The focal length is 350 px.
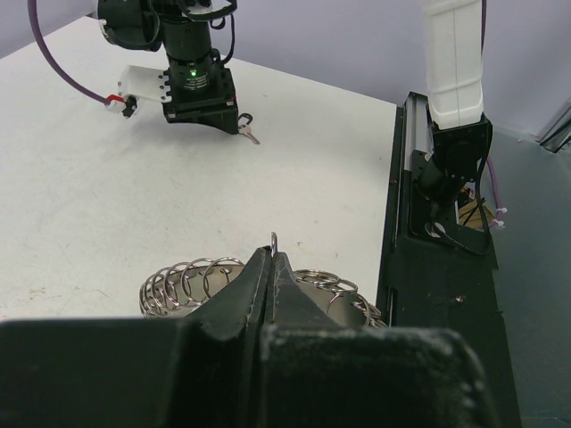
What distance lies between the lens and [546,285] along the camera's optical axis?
46.8 cm

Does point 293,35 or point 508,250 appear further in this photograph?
point 293,35

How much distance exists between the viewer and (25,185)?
0.440m

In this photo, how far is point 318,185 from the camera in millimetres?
524

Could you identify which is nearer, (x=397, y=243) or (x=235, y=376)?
(x=235, y=376)

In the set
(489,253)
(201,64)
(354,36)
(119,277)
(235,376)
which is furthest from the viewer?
(354,36)

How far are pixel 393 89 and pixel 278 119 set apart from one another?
0.975ft

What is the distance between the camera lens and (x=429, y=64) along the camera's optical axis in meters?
0.389

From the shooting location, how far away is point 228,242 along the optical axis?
1.421 ft

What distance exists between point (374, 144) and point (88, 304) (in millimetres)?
491

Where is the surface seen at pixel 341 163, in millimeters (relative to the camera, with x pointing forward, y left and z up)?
(566, -93, 88)

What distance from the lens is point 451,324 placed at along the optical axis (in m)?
0.406

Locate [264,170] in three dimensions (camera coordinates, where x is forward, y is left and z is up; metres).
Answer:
(0.526, 0.029, 0.071)

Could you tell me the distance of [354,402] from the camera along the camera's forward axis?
2.9cm

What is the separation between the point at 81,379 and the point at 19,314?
400mm

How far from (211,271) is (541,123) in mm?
727

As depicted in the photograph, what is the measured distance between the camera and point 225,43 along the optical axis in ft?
2.523
